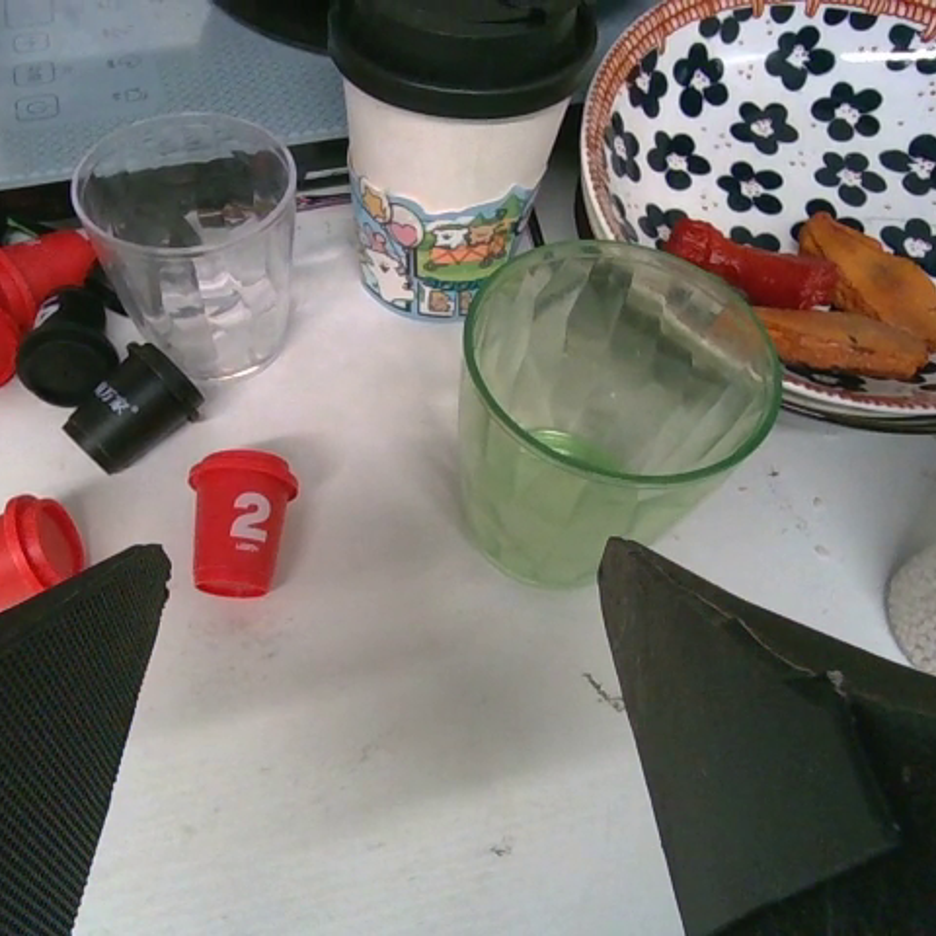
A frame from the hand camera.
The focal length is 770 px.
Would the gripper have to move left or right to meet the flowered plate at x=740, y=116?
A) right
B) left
A)
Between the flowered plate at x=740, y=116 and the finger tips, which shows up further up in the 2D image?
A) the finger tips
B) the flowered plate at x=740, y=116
B)
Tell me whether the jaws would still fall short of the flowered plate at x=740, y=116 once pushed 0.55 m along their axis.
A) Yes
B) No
B)
